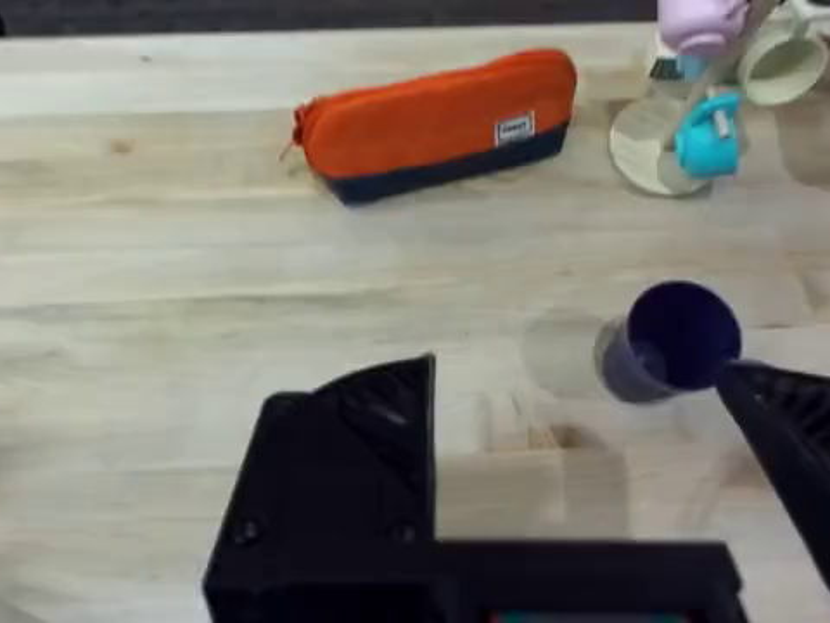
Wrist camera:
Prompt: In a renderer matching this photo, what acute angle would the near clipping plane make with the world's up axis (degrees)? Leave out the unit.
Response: 71

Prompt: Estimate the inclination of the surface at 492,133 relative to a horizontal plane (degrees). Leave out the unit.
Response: 67

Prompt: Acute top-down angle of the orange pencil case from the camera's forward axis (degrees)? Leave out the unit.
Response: 80

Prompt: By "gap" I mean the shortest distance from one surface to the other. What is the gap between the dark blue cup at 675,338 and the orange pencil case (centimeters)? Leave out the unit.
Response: 16.7

